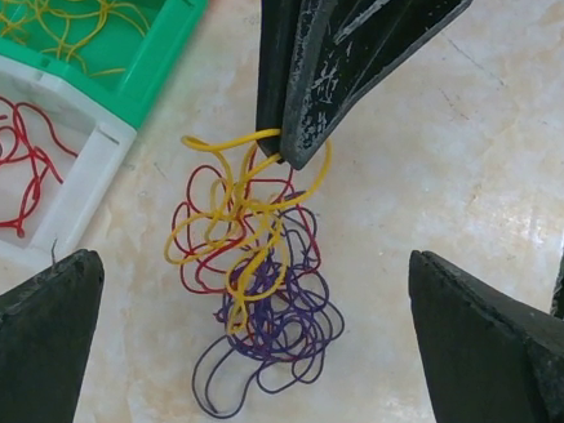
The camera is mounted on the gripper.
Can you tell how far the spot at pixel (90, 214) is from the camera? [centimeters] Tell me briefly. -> Measured from the camera, the spot at pixel (90, 214) is 38.4 centimeters away.
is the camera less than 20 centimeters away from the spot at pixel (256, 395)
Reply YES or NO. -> NO
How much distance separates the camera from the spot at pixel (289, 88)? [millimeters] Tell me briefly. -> The camera is separated from the spot at pixel (289, 88) by 150 millimeters.
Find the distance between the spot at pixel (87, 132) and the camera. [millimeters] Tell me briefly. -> The spot at pixel (87, 132) lies at roughly 413 millimeters from the camera.
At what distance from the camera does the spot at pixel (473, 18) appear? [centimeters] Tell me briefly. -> Along the camera's viewing axis, the spot at pixel (473, 18) is 43.5 centimeters out.
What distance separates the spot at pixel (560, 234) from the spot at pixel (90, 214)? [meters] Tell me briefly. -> Going straight from the spot at pixel (560, 234) to the spot at pixel (90, 214) covers 0.322 meters.
